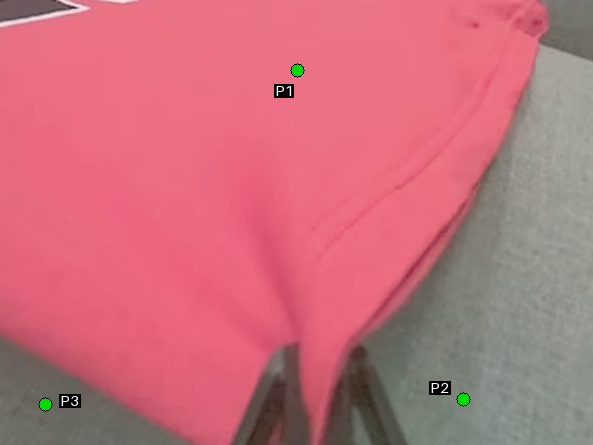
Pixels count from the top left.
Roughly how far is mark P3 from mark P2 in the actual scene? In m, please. 0.104 meters
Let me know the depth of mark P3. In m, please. 0.164 meters
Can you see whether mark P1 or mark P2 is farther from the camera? mark P1
